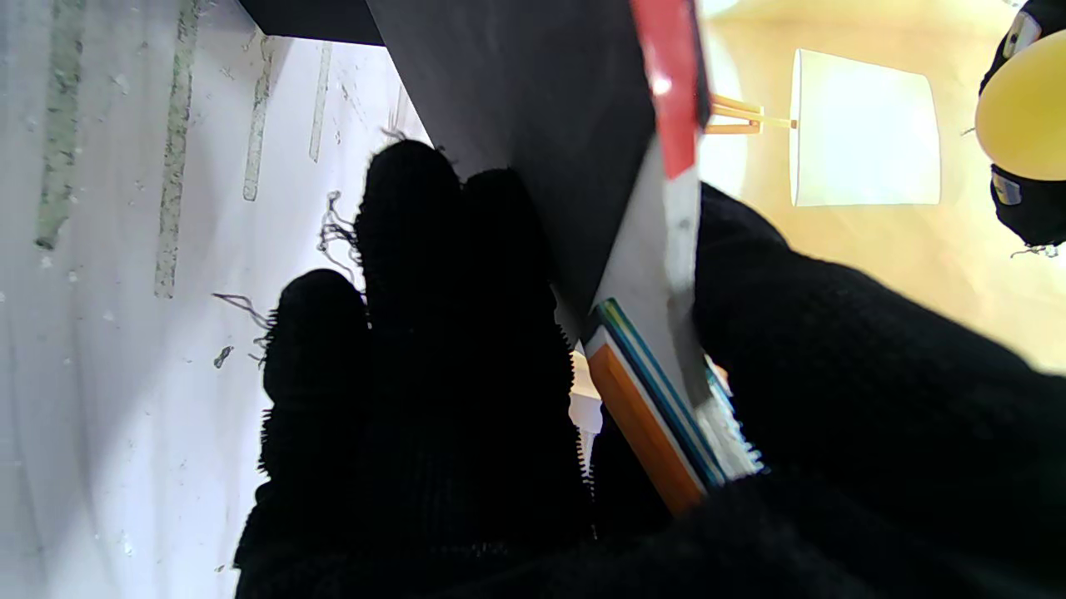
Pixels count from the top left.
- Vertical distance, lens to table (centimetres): 16.0
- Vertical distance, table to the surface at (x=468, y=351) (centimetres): 14.2
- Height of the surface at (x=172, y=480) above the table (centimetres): 0.0
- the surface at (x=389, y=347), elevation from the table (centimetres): 12.8
